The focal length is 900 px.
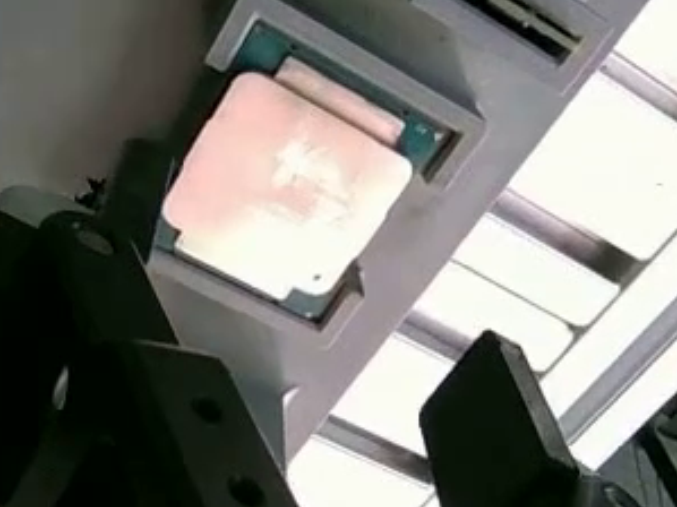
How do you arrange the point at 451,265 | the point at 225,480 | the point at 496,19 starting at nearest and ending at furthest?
the point at 225,480 < the point at 496,19 < the point at 451,265

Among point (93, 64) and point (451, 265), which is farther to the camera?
point (451, 265)

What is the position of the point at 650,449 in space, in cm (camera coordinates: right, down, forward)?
(40.5, 25.7, 119.3)

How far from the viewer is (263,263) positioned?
0.200m

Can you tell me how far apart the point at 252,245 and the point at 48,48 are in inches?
2.34

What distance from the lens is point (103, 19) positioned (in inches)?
7.29

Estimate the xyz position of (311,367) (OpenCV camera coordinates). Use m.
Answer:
(-0.007, 0.030, 0.233)

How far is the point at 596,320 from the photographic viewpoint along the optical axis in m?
0.242

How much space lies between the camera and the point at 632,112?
0.213 m

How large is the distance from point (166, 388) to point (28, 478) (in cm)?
2.5

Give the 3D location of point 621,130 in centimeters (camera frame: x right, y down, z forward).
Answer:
(6.4, -2.8, 21.5)

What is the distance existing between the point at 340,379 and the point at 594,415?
7.6 centimetres

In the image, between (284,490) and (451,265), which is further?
(451,265)

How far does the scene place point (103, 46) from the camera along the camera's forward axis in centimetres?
18.8

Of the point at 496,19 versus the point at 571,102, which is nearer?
the point at 496,19

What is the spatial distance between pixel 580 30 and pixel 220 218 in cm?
7.9

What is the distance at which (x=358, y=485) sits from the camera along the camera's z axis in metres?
0.263

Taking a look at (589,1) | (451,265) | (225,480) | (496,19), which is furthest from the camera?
(451,265)

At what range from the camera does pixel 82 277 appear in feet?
0.336

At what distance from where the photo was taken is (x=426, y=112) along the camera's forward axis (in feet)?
0.621

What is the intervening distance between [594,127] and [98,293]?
146 mm

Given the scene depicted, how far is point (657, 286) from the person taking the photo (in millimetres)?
238
